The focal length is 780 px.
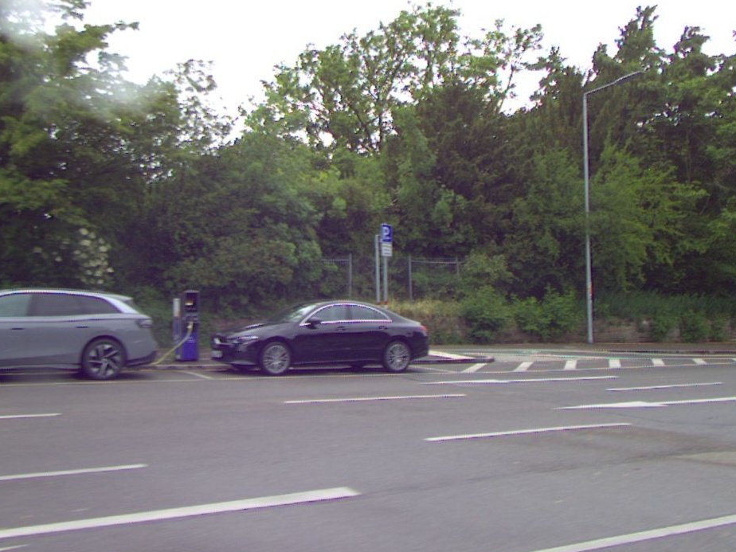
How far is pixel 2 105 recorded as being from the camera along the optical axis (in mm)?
18605

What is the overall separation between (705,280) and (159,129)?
23480 millimetres

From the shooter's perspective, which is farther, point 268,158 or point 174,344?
point 268,158

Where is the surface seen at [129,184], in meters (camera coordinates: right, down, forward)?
(-7.10, -2.62, 22.62)

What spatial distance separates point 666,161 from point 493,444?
26.0 meters

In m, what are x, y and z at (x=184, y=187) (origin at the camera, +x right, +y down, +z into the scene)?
(-5.47, -2.53, 22.79)

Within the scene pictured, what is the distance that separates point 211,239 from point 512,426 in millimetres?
15418

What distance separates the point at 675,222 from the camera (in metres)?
31.7

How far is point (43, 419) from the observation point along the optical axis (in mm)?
8391

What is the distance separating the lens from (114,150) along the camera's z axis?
22212 mm

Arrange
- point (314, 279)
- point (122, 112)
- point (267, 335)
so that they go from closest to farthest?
point (267, 335) → point (122, 112) → point (314, 279)

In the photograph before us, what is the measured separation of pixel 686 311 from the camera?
30.3m

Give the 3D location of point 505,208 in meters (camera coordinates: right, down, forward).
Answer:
(4.82, -2.33, 29.01)

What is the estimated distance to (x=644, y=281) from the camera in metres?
32.3

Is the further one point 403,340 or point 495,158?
point 495,158

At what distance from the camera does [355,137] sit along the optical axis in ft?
127

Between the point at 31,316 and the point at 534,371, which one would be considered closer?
the point at 31,316

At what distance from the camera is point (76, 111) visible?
17522 millimetres

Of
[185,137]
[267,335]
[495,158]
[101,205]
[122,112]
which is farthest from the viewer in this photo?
[495,158]

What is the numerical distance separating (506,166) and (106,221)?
14426mm

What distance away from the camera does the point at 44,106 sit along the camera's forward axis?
17.4m

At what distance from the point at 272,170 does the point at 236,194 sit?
1251 mm

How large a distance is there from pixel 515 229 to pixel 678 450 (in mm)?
20094
